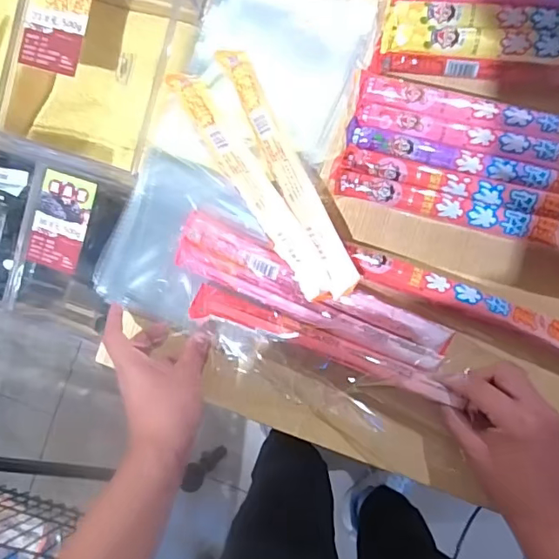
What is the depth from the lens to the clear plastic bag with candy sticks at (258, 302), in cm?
50.0
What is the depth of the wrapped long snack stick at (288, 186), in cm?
49.4
